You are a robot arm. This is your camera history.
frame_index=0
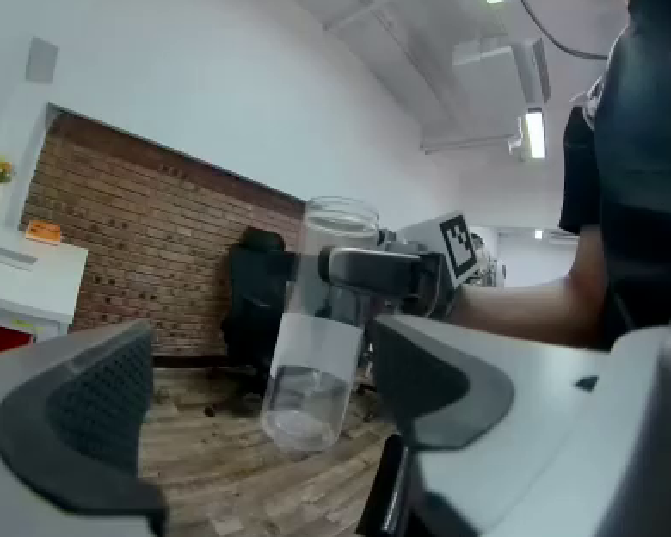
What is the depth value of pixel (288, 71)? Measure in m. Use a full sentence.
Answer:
From where the picture was taken, pixel (288, 71) is about 1.55 m away.
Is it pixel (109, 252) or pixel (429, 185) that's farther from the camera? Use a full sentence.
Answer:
Checking pixel (109, 252) against pixel (429, 185), the farther from the camera turns out to be pixel (429, 185).
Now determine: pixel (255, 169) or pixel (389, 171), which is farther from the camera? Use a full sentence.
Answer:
Between pixel (389, 171) and pixel (255, 169), the one that lies farther from the camera is pixel (389, 171).
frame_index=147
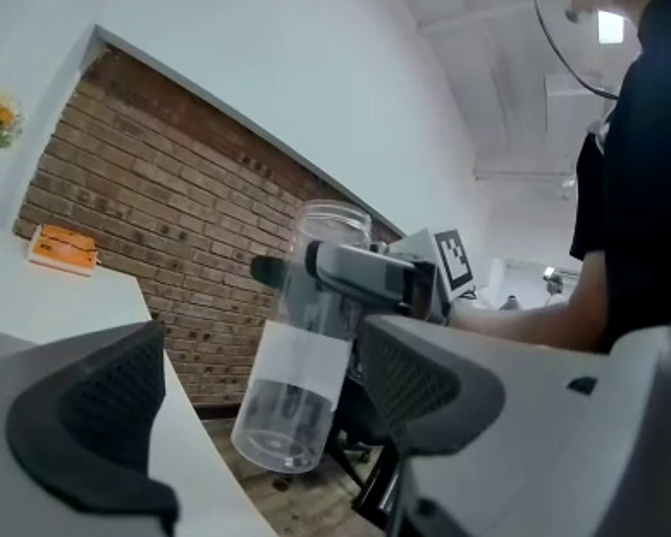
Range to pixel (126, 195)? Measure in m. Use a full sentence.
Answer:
From where the picture was taken, pixel (126, 195) is about 0.66 m away.
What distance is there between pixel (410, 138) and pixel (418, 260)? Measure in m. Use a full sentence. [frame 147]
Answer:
The 3D distance between pixel (410, 138) and pixel (418, 260) comes to 1.80 m.
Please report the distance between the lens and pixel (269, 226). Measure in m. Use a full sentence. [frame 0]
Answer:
The z-distance from the camera to pixel (269, 226) is 1.89 m.
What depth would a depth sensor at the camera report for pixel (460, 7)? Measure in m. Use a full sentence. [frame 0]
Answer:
The range from the camera to pixel (460, 7) is 1.49 m.
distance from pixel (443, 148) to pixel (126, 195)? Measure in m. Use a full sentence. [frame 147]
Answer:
Pixel (443, 148) and pixel (126, 195) are 2.48 m apart.
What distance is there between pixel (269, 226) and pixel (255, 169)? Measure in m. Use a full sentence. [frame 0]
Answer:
Taking depth into account, pixel (269, 226) and pixel (255, 169) are 0.48 m apart.
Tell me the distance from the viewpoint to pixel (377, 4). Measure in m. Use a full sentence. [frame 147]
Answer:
Relative to the camera, pixel (377, 4) sits at a depth of 1.15 m.
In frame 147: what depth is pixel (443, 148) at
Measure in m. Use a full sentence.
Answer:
Pixel (443, 148) has a depth from the camera of 2.23 m.
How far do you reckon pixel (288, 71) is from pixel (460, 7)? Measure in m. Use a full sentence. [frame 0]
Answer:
The actual distance between pixel (288, 71) and pixel (460, 7) is close to 1.63 m.
